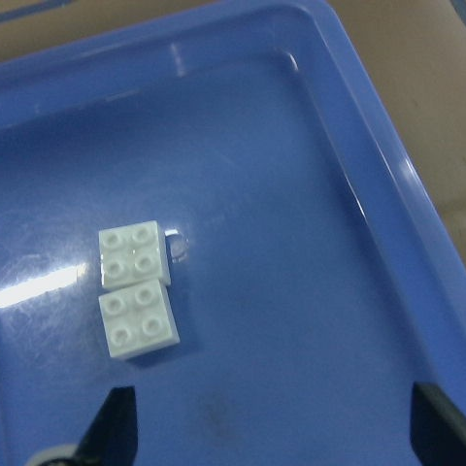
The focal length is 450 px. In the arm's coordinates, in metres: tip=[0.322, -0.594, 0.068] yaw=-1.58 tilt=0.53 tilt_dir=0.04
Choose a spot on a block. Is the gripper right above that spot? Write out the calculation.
Block: pixel (137, 317)
Going straight down, the gripper lands at: (267, 406)
Offset right in the image ≈ -0.063 m
Offset up in the image ≈ 0.042 m
Image right, in the arm's axes = (cos(yaw), sin(yaw)) = (cos(-1.58), sin(-1.58)) = (-0.009, -1.000)
Image up, in the arm's axes = (-sin(yaw), cos(yaw)) = (1.000, -0.009)
Move = offset right · image right + offset up · image up = -0.063 · (-0.009, -1.000) + 0.042 · (1.000, -0.009) = (0.043, 0.063) m
Goal = tip + move = (0.322, -0.594) + (0.043, 0.063) = (0.365, -0.531) m
Distance to move = √(0.043² + 0.063²) = 0.076 m
Lined up (within 0.02 m)? 0.076 ≥ 0.02, so no
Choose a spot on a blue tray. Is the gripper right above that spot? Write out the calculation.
Blue tray: pixel (230, 123)
Going straight down, the gripper lands at: (267, 406)
Offset right in the image ≈ -0.016 m
Offset up in the image ≈ 0.167 m
Image right, in the arm's axes = (cos(yaw), sin(yaw)) = (cos(-1.58), sin(-1.58)) = (-0.009, -1.000)
Image up, in the arm's axes = (-sin(yaw), cos(yaw)) = (1.000, -0.009)
Move = offset right · image right + offset up · image up = -0.016 · (-0.009, -1.000) + 0.167 · (1.000, -0.009) = (0.167, 0.014) m
Goal = tip + move = (0.322, -0.594) + (0.167, 0.014) = (0.489, -0.580) m
Distance to move = √(0.167² + 0.014²) = 0.168 m
Lined up (within 0.02 m)? 0.168 ≥ 0.02, so no
